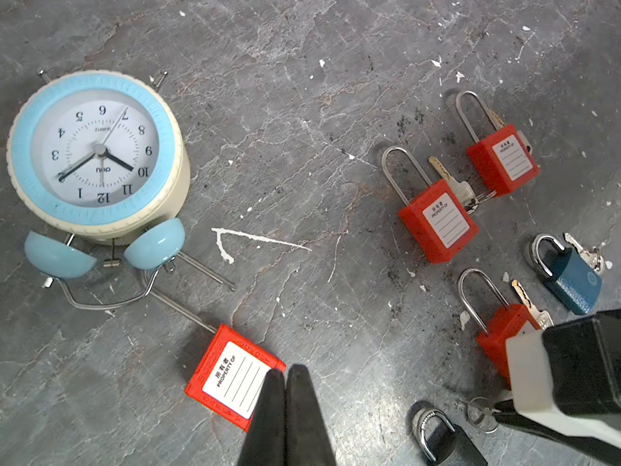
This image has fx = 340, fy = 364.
is the red padlock near (x=233, y=378) further away than 9 centimeters from cam
Yes or no?
Yes
Find the depth of the alarm clock near (x=98, y=157).
16.7 centimeters
Which is the far one, pixel (x=69, y=98) or pixel (x=271, y=221)?
Pixel (x=271, y=221)
From where this photo was taken, how far away is pixel (x=130, y=84)?
16.8 centimeters
Depth reading at pixel (x=53, y=66)?
20.8 centimeters
For this image, determine the depth of pixel (x=377, y=300).
25.3 centimeters
I want to know how far pixel (x=208, y=255) is from the camera.
22.2 centimeters
Can you tell how far pixel (x=53, y=252) is from the camera?
15.8 centimeters
